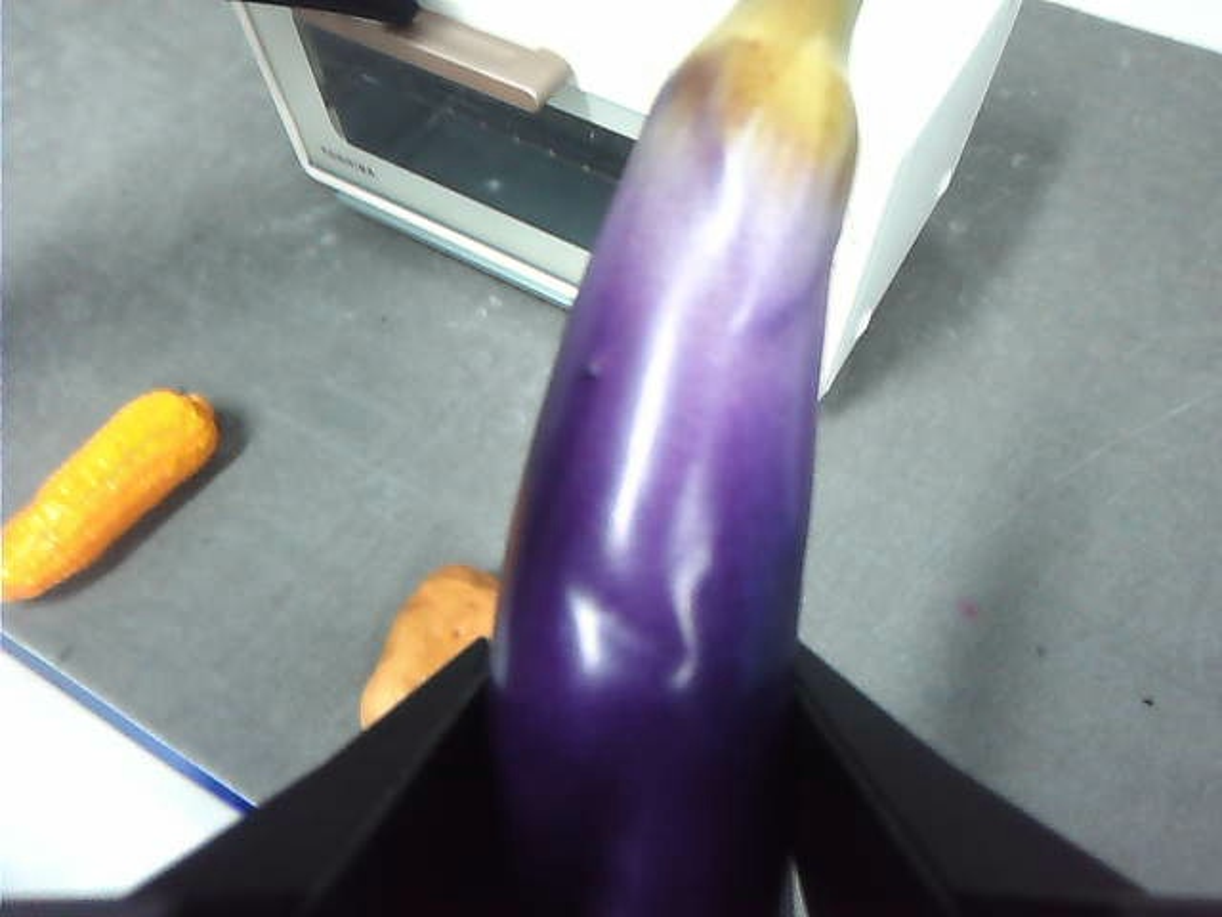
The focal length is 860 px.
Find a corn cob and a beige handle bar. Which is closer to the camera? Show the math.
Corn cob: pixel (105, 488), depth ≈ 43.8 cm
Beige handle bar: pixel (478, 62), depth ≈ 36.2 cm
Depths: 36.2 < 43.8
Closer to the camera: beige handle bar
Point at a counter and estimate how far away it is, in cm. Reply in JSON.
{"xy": [1032, 478], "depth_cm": 47.9}
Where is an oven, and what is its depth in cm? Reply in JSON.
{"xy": [573, 115], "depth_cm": 39.9}
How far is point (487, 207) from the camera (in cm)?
49.4
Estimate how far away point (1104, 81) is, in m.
0.643
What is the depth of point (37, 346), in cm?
52.1
